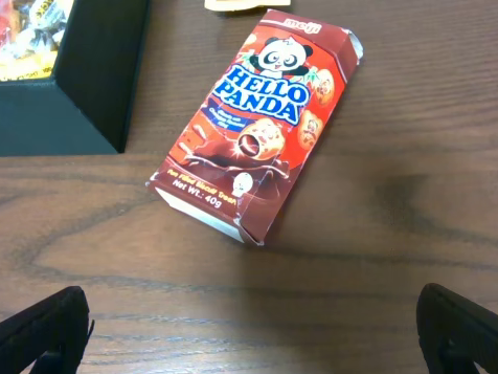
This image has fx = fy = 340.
[INFO] the Hello Panda box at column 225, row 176 from gripper fingertips: 3.7 inches
